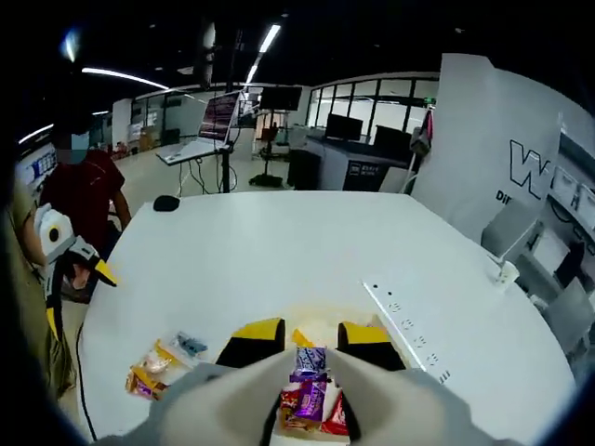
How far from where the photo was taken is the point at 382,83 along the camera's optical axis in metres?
3.096

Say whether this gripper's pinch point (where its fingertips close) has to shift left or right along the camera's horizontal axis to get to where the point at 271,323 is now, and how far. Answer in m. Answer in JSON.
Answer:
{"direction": "left", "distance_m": 0.030}

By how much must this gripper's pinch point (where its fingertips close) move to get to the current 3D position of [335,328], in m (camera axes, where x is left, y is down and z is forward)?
(-0.028, 0.088, 0.137)

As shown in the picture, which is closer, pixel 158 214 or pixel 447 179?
pixel 158 214

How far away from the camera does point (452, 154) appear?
68.90 inches

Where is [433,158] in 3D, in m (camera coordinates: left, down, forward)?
(-1.575, -0.925, 1.984)

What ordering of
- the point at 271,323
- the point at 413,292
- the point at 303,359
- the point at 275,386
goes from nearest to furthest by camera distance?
the point at 275,386, the point at 271,323, the point at 303,359, the point at 413,292

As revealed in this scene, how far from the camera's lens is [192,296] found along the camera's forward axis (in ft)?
0.895

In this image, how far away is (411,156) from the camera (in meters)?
2.342

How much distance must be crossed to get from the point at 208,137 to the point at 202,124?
0.499 feet

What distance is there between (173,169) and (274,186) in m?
2.143

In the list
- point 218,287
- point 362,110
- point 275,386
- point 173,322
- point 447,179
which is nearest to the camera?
point 275,386

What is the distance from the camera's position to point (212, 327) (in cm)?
23.8

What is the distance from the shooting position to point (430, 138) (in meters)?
1.925

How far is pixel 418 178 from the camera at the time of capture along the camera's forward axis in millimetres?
2253

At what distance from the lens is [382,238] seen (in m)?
0.519

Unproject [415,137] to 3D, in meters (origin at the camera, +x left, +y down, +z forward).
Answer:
(-1.362, -1.212, 2.031)

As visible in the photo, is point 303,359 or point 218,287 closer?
point 303,359

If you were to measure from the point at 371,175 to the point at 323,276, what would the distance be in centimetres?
203.9

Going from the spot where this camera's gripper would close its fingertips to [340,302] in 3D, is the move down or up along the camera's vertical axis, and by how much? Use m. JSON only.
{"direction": "down", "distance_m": 0.066}

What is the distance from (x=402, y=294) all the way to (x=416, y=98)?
3.777 metres

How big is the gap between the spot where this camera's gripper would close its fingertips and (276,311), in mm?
184

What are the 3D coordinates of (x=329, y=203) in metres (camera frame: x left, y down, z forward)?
(-0.071, -0.094, 0.657)

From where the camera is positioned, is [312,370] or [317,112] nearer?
[312,370]

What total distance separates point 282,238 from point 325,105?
570.1cm

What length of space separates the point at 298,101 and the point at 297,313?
2.577 meters

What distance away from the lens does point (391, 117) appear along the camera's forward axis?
124.95 inches
